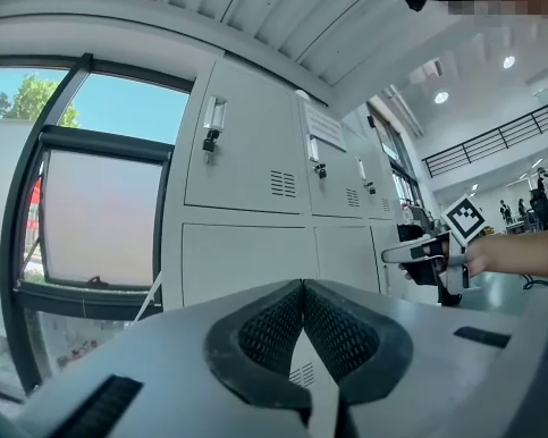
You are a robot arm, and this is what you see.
### distance camera the lockers at [250, 153]
(in m)
~0.372 metres

### Let me know whether the point at [435, 125] is farther from the camera than 2 metres. Write 1 for yes and 0 for no.
1

### Is the gap between the camera and the point at [436, 180] smaller than 9 metres? Write 1 for yes and 0 for no.
1

### What depth does the camera see the point at [196, 196] at? (in m)
~0.296 metres

### How far off is the point at [381, 272] from whoever took this picture? (in m)
~0.558 metres

